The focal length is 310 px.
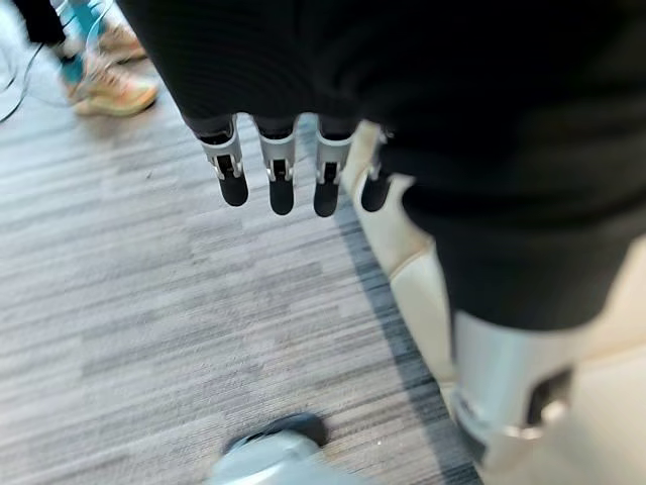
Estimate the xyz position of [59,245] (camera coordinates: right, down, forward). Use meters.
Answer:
(-0.547, -0.032, 0.642)

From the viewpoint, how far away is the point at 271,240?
0.674 m

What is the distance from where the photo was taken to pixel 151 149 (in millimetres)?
767

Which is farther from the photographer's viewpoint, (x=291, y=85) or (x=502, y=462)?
(x=502, y=462)

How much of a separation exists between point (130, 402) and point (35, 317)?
9.67 inches

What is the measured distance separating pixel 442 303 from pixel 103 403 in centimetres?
57.7

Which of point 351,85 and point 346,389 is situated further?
point 346,389

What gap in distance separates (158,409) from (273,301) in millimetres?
256

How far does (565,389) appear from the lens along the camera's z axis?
5.41 inches

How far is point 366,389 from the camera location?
22.19 inches

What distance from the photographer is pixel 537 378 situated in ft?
0.302

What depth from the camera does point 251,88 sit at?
77 millimetres

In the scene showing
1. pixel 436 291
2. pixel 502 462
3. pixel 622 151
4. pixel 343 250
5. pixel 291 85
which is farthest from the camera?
pixel 343 250

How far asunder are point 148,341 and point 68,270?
0.230 metres

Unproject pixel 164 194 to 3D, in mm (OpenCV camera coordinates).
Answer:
(-369, -148, 709)

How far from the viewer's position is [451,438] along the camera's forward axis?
1.779ft

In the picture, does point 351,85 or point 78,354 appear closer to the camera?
point 351,85

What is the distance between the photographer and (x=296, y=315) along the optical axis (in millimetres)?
610

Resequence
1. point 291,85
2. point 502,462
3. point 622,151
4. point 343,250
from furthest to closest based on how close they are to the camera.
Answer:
point 343,250 → point 502,462 → point 291,85 → point 622,151

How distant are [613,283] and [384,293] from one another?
56.8 centimetres

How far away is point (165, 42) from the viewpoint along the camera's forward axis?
0.069 metres

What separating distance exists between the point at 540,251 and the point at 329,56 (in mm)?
55

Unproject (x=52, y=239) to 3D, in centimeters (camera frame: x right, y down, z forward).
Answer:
(-56.4, -4.3, 64.6)
